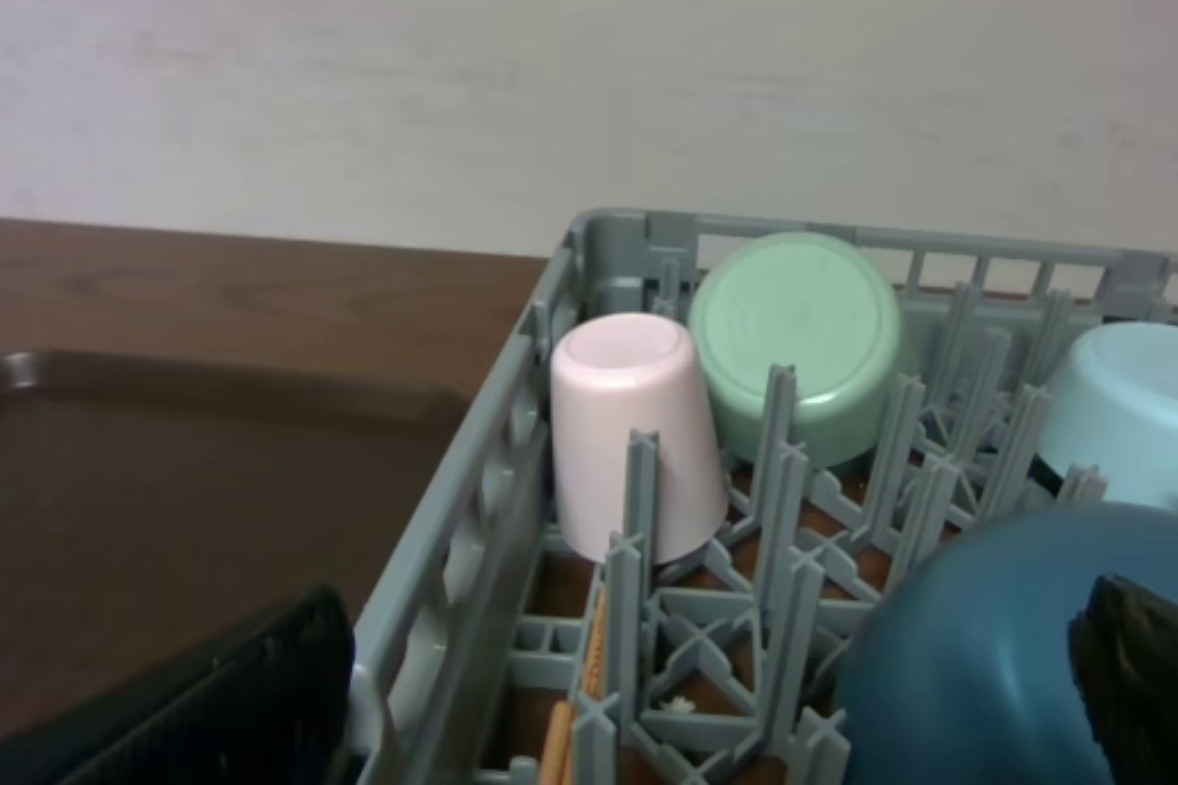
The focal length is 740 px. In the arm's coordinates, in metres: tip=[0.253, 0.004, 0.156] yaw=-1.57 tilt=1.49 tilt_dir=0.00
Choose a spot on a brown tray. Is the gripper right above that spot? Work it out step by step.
Brown tray: at (198, 488)
Spot straight below the gripper: below the picture
Error right in the picture ≈ -0.233 m
Error up in the picture ≈ 0.206 m
Picture right, in the arm's axes = (cos(yaw), sin(yaw)) = (cos(-1.57), sin(-1.57)) = (0.001, -1.000)
Picture up, in the arm's axes = (-sin(yaw), cos(yaw)) = (1.000, 0.001)
Move = error right · picture right + error up · picture up = -0.233 · (0.001, -1.000) + 0.206 · (1.000, 0.001) = (0.206, 0.233) m
Target = tip + move = (0.253, 0.004) + (0.206, 0.233) = (0.459, 0.237) m
Length of the move = √(0.206² + 0.233²) = 0.311 m
Lined up (within 0.02 m)? 0.311 ≥ 0.02, so no
